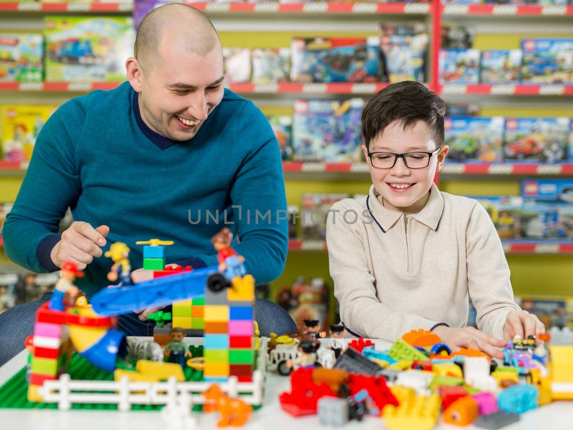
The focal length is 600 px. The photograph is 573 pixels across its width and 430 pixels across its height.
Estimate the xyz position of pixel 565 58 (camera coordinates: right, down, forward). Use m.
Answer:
(1.32, -0.74, 2.87)

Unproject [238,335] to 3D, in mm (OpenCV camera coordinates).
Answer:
(-68, 169, 839)

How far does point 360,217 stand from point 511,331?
49 cm

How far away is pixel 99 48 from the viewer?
279 centimetres

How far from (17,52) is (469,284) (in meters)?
2.35

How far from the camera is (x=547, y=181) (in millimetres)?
2974

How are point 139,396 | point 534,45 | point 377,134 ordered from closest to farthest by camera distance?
point 139,396, point 377,134, point 534,45

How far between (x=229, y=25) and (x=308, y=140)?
0.74 meters

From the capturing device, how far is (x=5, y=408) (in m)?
0.79

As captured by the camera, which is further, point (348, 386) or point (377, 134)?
point (377, 134)

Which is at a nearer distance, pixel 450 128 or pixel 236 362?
pixel 236 362

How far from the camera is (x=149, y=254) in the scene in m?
1.09

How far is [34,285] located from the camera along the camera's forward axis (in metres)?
2.88

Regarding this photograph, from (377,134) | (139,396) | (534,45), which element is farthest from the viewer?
(534,45)

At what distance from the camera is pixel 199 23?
4.55ft

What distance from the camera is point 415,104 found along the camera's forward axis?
4.73ft

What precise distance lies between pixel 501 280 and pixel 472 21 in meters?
2.05

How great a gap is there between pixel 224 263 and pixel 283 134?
2.08m

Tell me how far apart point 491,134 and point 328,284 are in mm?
1074

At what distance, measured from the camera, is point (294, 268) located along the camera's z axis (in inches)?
124

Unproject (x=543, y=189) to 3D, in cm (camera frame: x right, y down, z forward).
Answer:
(126, -13, 297)

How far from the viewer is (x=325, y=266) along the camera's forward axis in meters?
3.15
